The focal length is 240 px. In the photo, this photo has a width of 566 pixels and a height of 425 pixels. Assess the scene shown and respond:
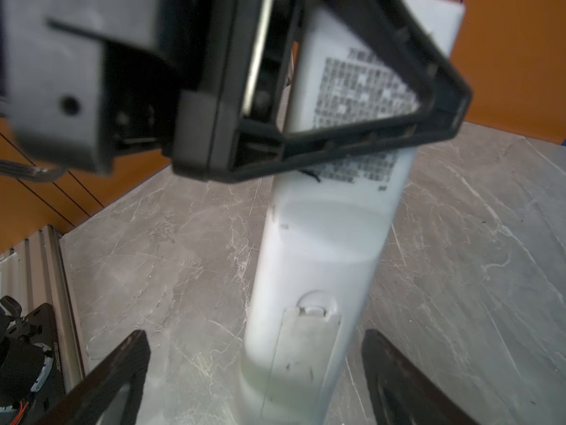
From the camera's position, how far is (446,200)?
37.8cm

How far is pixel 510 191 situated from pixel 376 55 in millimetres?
417

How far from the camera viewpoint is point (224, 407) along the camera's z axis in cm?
25.3

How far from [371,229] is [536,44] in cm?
50.5

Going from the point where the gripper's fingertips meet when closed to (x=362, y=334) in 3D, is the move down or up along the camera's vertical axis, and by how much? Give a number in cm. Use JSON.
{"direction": "down", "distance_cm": 8.0}

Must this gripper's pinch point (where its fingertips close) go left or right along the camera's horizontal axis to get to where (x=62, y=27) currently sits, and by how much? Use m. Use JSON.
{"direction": "left", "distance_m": 0.019}

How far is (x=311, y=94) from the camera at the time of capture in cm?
7.6

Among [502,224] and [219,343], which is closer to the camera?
[219,343]

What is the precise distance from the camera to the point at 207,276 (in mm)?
351

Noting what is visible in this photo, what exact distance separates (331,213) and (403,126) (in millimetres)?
35

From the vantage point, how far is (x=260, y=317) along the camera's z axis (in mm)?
101

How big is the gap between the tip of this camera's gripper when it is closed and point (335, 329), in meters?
0.034

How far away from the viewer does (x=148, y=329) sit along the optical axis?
312mm

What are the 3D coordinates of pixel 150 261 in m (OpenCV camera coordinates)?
(-0.225, 0.077, 0.382)

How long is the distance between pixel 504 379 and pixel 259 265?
0.288 m

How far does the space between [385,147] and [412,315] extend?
269mm

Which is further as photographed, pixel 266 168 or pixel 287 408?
pixel 287 408

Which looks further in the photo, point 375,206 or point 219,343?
point 219,343

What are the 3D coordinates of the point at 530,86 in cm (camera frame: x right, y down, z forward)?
(39.0, -18.8, 41.8)

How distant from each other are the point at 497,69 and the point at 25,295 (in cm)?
88.1

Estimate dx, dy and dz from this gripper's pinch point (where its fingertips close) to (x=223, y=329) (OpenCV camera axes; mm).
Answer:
(-67, 92, 207)

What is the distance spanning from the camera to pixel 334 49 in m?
0.073

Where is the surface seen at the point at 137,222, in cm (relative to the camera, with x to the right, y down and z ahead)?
(-28.9, 1.9, 44.2)

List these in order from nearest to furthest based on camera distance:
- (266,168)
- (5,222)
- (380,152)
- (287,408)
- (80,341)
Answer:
(266,168)
(380,152)
(287,408)
(80,341)
(5,222)

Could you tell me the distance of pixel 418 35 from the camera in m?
0.069

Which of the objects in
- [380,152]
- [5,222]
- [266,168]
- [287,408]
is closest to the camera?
[266,168]

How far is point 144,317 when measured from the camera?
32.3 cm
